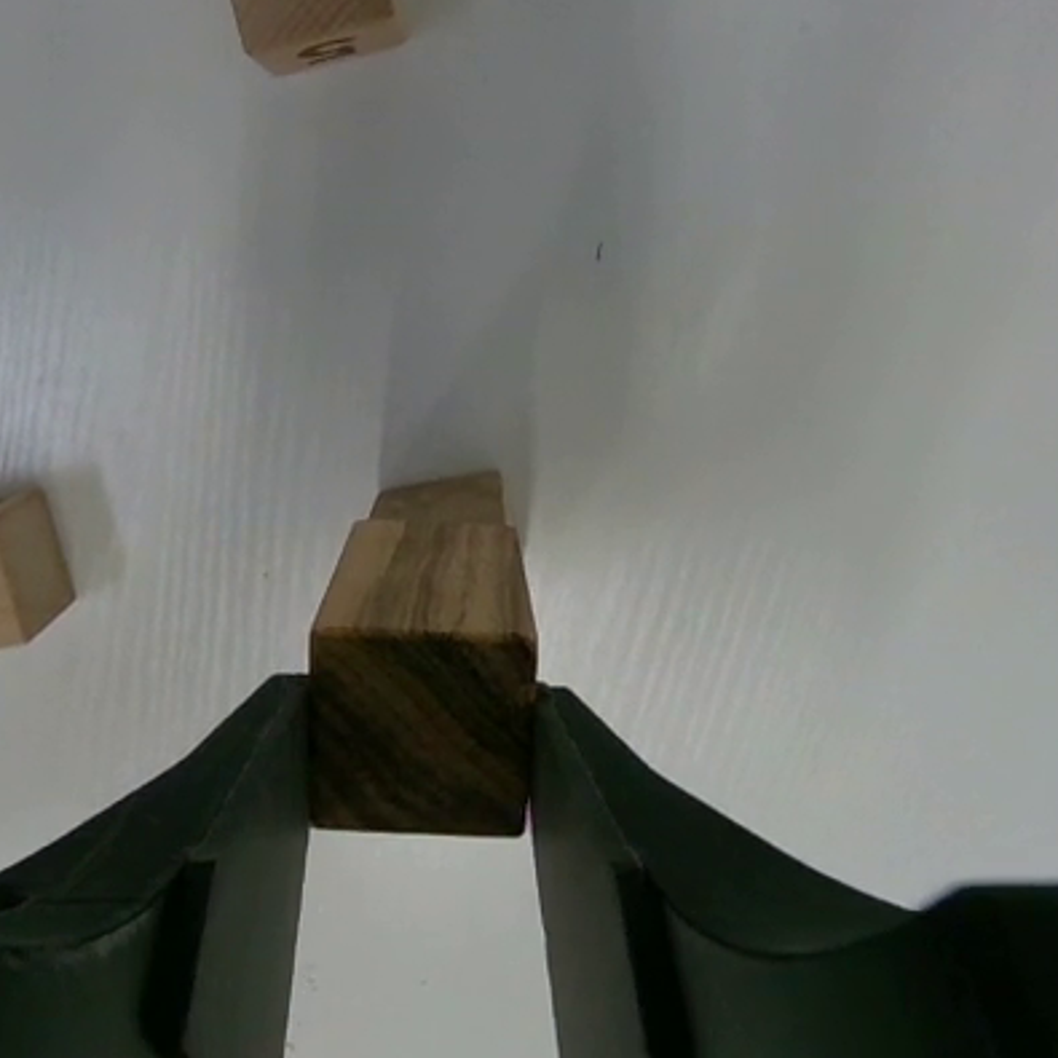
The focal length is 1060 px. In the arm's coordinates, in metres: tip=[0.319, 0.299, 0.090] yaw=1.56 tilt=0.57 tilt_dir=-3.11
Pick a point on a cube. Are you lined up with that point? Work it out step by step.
Cube: pixel (421, 633)
Where the gripper would land: (412, 712)
Gap right in the picture ≈ 0.002 m
Gap up in the picture ≈ 0.015 m
Picture right, in the arm's axes = (cos(yaw), sin(yaw)) = (cos(1.56), sin(1.56)) = (0.011, 1.000)
Picture up, in the arm's axes = (-sin(yaw), cos(yaw)) = (-1.000, 0.011)
Move = gap right * picture right + gap up * picture up = 0.002 * (0.011, 1.000) + 0.015 * (-1.000, 0.011) = (-0.015, 0.002) m
Goal = tip + move = (0.319, 0.299) + (-0.015, 0.002) = (0.304, 0.301) m
Length of the move = sqrt((-0.015)^2 + 0.002^2) = 0.015 m
Lined up (within 0.02 m)? 0.015 < 0.02, so yes
